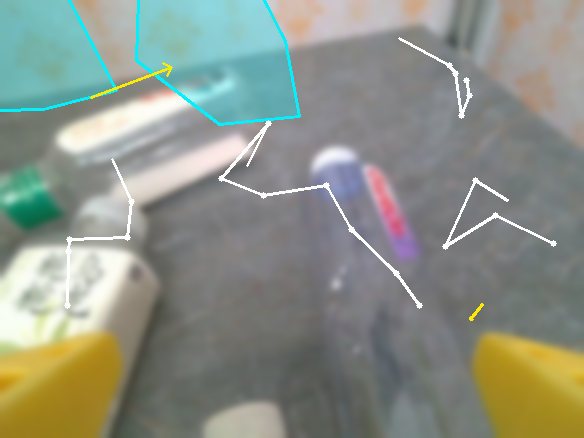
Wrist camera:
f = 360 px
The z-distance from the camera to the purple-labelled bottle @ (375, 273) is 8.3 inches.
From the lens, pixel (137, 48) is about 15.7 inches away.
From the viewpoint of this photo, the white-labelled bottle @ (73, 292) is 6.3 inches away.
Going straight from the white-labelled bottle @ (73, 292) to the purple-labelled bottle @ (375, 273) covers 6.1 inches.
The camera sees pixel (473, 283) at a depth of 7.9 inches.
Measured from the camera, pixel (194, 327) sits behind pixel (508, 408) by 4.7 inches.
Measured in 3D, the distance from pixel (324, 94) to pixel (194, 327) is 9.9 inches.
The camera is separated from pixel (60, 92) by 16.2 inches.
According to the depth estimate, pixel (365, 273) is 8.3 inches from the camera.
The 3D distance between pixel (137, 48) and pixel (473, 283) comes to 16.2 inches.
